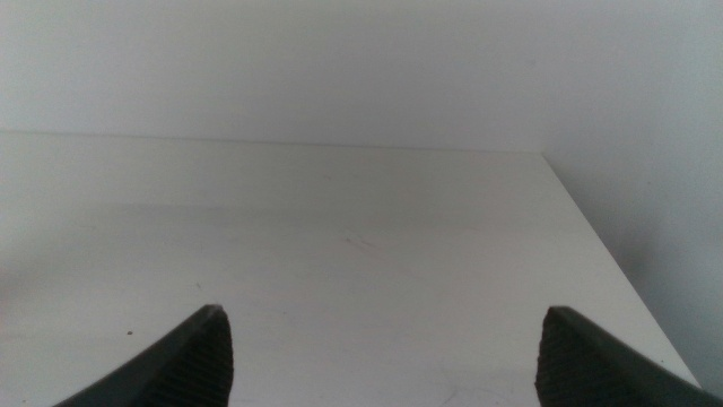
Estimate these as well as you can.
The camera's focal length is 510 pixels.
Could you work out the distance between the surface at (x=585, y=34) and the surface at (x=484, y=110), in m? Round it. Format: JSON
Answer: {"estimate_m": 0.14}
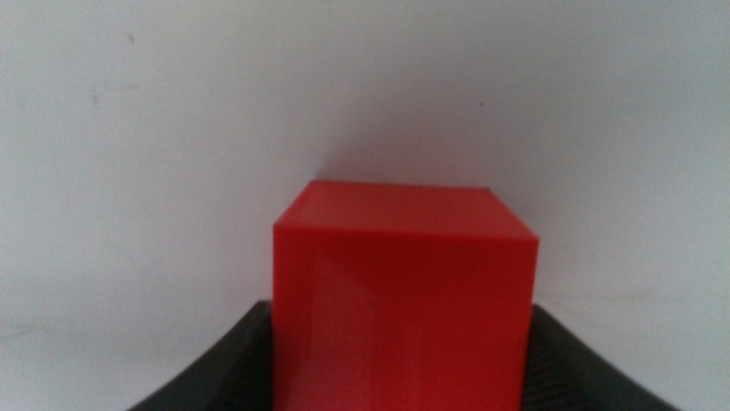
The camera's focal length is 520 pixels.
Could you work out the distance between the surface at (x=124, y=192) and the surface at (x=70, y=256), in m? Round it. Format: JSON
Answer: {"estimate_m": 0.03}
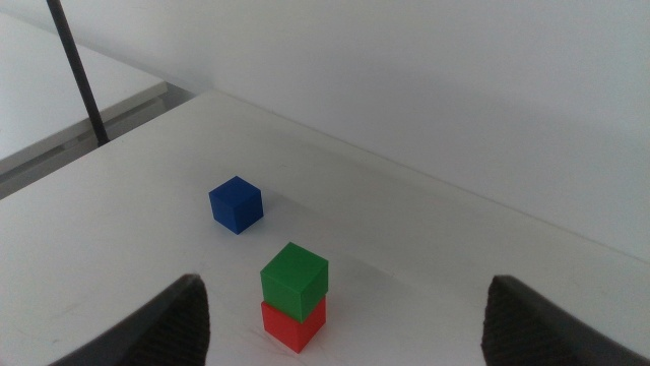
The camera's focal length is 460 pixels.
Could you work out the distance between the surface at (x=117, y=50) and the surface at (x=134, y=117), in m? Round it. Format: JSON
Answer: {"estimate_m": 0.23}
